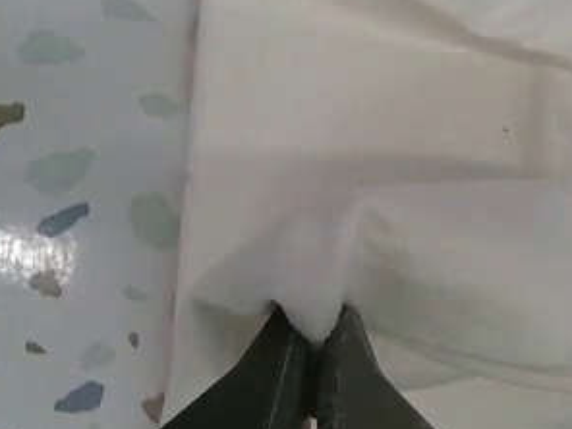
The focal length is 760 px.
The spot at pixel [441, 163] lies at roughly 23.5 cm from the camera.
The camera is separated from the spot at pixel [51, 165] by 22.7 cm.
The straight-line distance between the cream-white t-shirt seen at [542, 114] and the spot at pixel [151, 29] is 12.3 cm.
The distance between the lens and the cream-white t-shirt seen at [542, 114] is 23.5 cm.
